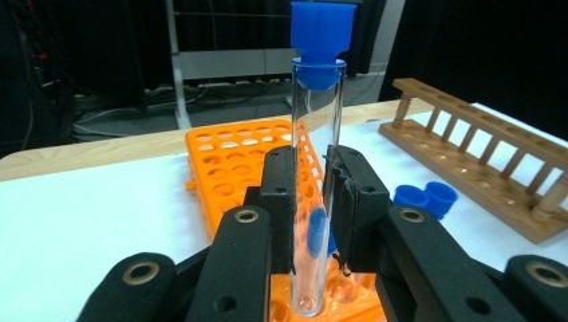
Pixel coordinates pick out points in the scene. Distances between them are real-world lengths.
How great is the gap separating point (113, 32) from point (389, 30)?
225.9 centimetres

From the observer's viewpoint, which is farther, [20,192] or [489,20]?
[489,20]

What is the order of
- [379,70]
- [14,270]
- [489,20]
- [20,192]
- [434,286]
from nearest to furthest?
[434,286], [14,270], [20,192], [489,20], [379,70]

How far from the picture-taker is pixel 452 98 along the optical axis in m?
0.37

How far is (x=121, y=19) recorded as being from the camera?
4.279 feet

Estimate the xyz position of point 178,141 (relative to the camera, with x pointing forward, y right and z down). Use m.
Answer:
(0.425, -0.154, -0.029)

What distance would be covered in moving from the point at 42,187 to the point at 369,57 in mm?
2754

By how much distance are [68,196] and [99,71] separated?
1.55m

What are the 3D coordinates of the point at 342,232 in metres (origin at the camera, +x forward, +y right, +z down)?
(0.083, 0.017, 0.020)

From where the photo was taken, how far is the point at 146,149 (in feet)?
1.31

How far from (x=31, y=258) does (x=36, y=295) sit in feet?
0.13

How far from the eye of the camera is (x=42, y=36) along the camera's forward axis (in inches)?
58.93

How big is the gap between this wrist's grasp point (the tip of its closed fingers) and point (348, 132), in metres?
0.35

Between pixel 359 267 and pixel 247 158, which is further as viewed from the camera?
pixel 247 158

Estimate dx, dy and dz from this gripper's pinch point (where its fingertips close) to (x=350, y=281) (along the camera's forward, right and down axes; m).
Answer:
(0.067, 0.032, 0.067)

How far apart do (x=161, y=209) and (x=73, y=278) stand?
0.285ft

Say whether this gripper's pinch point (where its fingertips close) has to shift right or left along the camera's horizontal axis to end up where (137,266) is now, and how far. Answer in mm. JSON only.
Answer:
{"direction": "left", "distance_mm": 39}

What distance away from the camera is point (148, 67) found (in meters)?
1.95

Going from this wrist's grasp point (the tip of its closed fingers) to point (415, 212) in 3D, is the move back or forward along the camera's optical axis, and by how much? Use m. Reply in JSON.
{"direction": "back", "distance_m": 0.041}

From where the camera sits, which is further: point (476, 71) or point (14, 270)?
point (476, 71)

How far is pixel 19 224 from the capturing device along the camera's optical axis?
0.835ft

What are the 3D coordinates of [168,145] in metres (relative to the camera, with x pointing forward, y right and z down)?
(0.413, -0.165, -0.023)

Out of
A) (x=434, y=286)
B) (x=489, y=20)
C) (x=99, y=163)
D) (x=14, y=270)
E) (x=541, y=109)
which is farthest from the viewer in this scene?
(x=489, y=20)

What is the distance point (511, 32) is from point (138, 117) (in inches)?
72.11

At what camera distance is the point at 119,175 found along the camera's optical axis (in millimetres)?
321

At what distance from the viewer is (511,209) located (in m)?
0.31

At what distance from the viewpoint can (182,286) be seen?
6.4 cm
